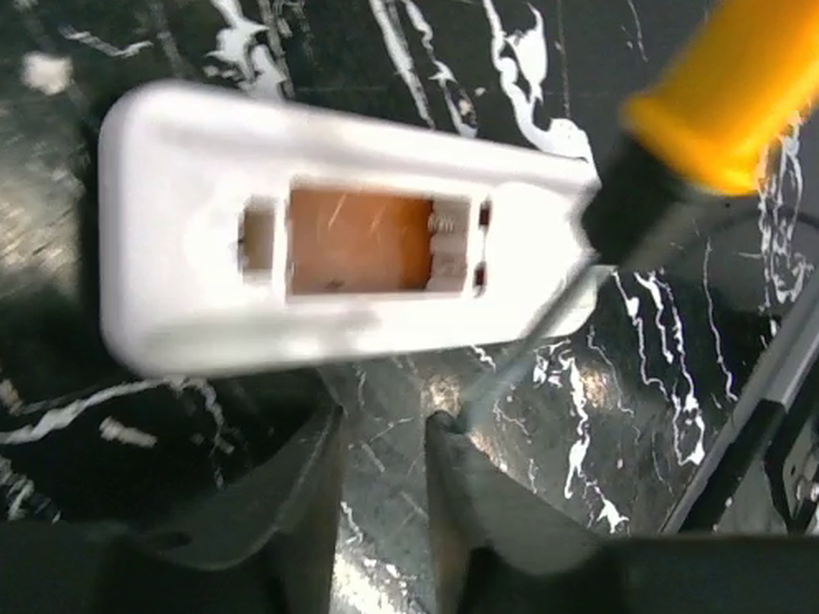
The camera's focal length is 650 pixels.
Question: which way to nudge the arm for the screwdriver at (811, 9), left or right
Answer: right

